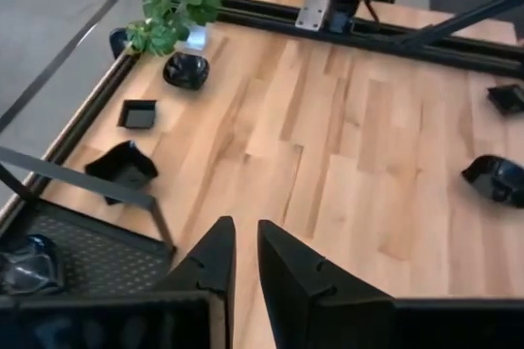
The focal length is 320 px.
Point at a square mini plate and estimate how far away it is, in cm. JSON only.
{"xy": [138, 112], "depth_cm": 55.1}
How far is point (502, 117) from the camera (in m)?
0.54
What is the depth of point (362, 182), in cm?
47.8
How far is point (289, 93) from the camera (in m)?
0.58
